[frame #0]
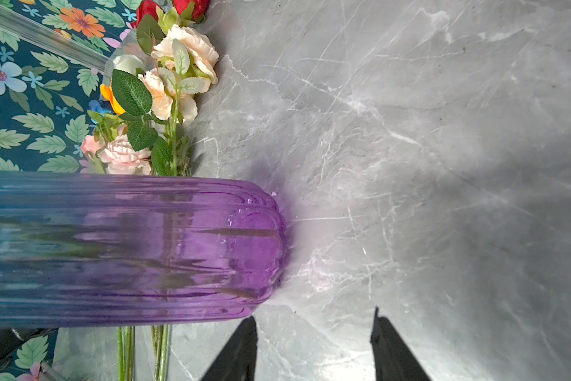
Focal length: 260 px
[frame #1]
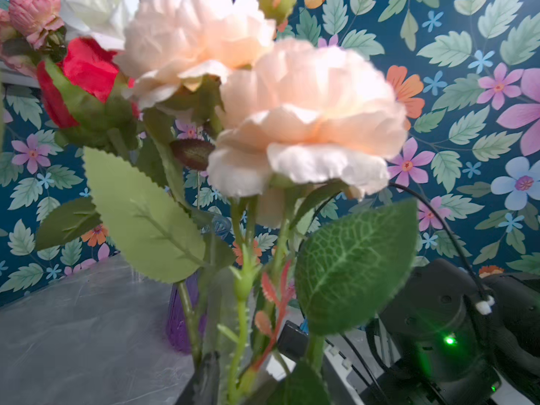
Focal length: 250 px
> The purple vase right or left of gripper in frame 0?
left
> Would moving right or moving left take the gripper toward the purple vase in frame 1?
left
